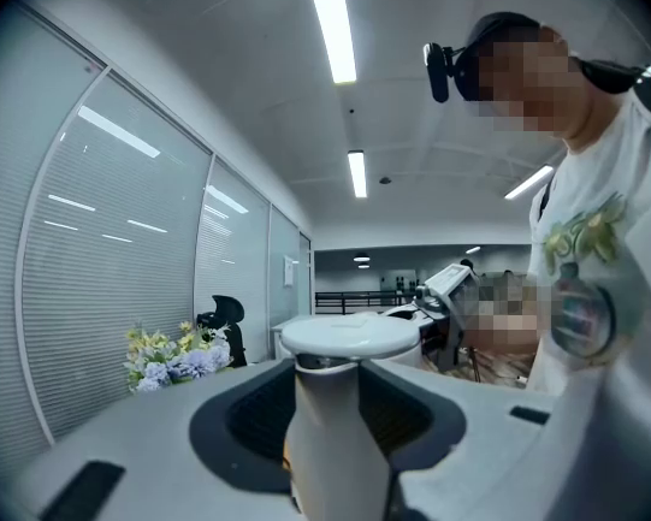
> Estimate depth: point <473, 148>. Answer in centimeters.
about 249.7cm
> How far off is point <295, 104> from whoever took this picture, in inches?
about 77.7in
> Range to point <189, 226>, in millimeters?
about 1166mm
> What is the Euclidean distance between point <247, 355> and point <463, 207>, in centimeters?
about 503.4cm
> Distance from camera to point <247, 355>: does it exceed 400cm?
nope
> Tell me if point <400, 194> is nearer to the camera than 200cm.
nope
